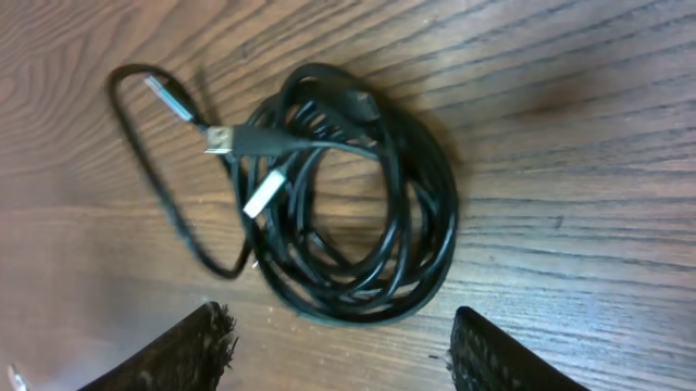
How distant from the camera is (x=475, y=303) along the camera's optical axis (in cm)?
16.7

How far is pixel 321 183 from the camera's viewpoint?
187 mm

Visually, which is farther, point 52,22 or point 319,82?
point 52,22

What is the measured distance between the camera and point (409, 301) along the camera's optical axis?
155 millimetres

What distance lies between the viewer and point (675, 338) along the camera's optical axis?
13.3 centimetres

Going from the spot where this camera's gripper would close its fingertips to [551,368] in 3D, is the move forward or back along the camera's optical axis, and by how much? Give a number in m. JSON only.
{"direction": "back", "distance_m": 0.032}

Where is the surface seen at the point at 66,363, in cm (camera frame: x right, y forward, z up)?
(-39.3, 49.4, -24.0)

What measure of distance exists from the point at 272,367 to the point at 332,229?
0.453 ft

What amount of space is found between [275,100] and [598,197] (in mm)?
140

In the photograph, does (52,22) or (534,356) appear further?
(52,22)

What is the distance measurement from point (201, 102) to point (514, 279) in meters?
0.19

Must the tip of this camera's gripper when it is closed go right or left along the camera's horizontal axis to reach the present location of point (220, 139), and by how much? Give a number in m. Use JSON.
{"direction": "left", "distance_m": 0.057}

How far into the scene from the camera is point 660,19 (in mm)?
108

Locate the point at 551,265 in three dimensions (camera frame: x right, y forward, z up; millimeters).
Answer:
(86, 146, -30)

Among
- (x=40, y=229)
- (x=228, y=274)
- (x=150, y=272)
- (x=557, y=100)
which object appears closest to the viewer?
(x=557, y=100)

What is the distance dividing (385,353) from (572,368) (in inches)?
3.67

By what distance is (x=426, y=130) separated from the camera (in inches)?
5.84

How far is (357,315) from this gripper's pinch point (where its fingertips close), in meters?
0.07

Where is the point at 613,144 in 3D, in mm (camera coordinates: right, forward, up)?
(94, 123, 17)

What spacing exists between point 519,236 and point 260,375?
224 millimetres

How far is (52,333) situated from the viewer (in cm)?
48.1

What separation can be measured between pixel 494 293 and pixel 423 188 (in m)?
0.06

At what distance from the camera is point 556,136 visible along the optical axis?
13.0 cm

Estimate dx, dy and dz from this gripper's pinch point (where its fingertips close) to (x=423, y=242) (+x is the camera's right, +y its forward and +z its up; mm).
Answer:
(35, 64, 13)

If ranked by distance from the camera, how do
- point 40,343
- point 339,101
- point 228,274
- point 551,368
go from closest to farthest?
point 551,368 < point 339,101 < point 228,274 < point 40,343

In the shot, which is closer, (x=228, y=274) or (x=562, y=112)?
(x=562, y=112)

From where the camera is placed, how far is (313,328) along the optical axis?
22.6 centimetres
